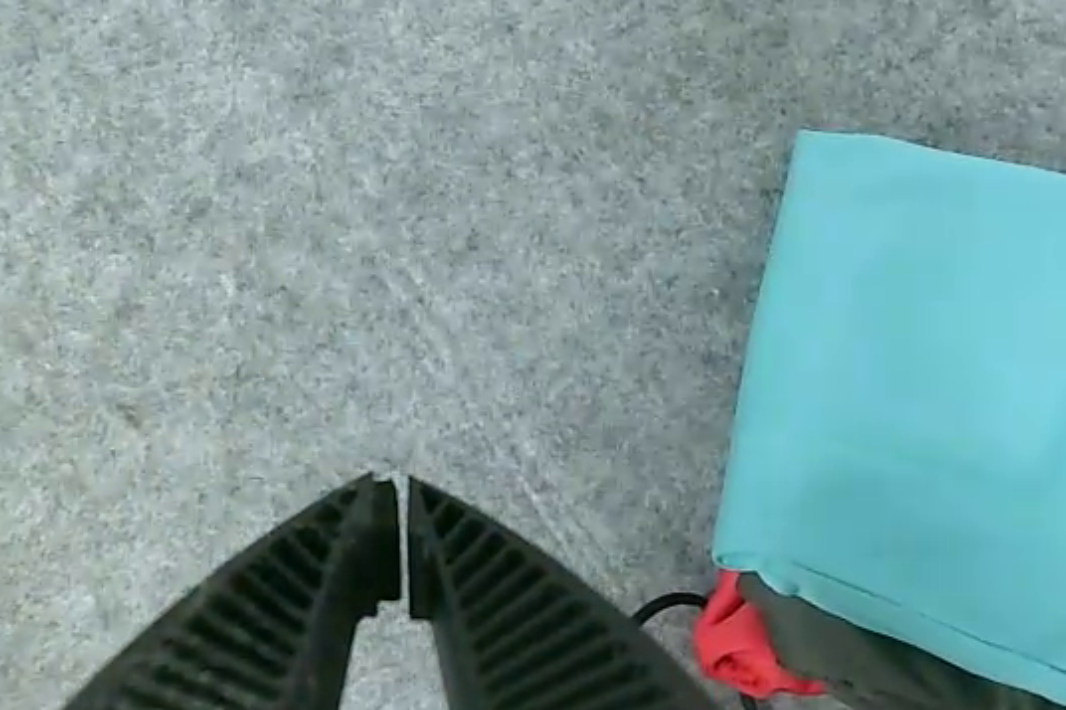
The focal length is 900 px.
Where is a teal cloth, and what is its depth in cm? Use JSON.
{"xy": [915, 488], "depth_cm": 23.3}
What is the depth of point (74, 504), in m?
0.313
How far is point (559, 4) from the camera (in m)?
0.300
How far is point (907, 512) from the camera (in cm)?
23.2
